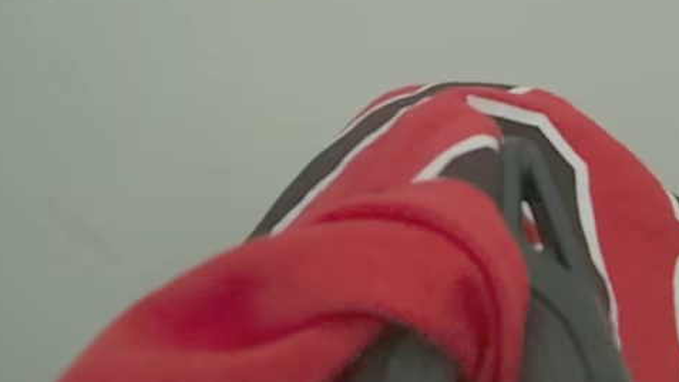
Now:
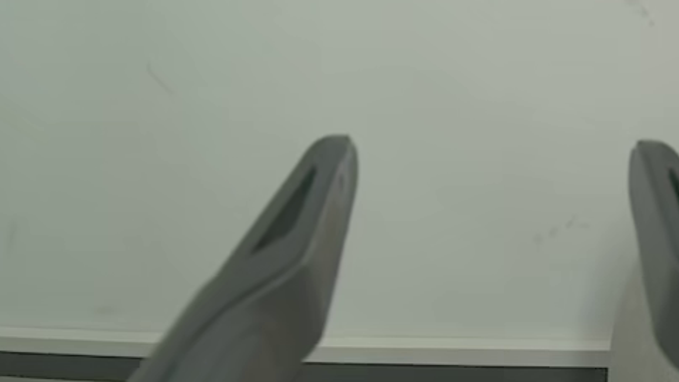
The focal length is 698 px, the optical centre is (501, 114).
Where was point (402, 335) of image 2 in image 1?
out of view
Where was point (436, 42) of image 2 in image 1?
out of view
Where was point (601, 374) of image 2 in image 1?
out of view
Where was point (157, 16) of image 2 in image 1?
out of view
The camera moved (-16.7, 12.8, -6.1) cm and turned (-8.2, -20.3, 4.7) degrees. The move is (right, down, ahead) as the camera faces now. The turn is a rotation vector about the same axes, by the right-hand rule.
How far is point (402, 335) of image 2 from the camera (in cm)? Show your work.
Same point in image 1: out of view, so can't triangulate
Estimated depth ≈ 74.7 cm
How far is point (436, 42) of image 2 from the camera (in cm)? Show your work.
Same point in image 1: out of view, so can't triangulate
Estimated depth ≈ 60.7 cm
